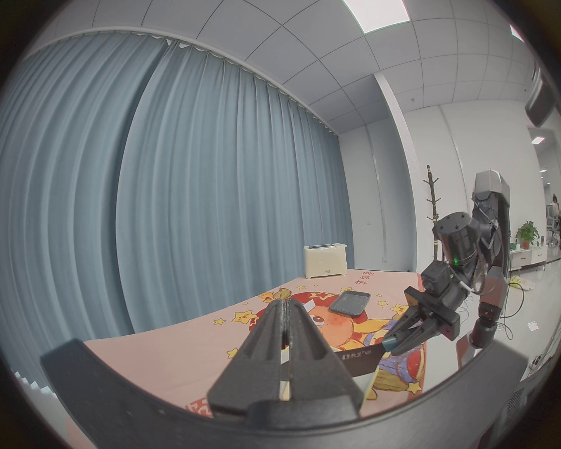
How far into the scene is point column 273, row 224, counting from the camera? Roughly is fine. ~1.4 meters
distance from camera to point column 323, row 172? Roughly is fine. ~2.2 meters
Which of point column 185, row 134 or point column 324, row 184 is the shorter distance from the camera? point column 185, row 134
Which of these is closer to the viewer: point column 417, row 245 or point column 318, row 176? point column 417, row 245
